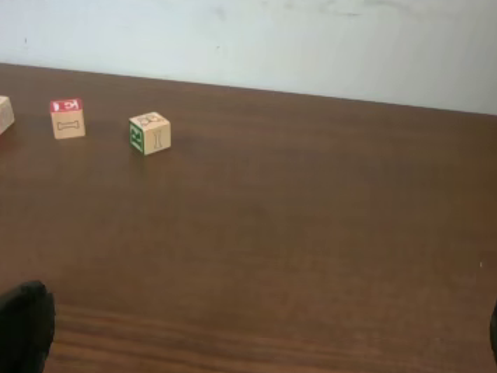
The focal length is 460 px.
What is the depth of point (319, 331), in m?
0.292
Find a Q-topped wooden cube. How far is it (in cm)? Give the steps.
Pixel: (149, 126)
Endpoints: (130, 133), (170, 133)
Size in pixels = 170 − 130 = 40 px
Actual size ≈ 3.9 cm
Depth = focal length × actual size ÷ size in pixels = 460 × 3.9 ÷ 40 = 44.9 cm
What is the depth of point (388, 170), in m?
0.474
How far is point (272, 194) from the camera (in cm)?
41.9
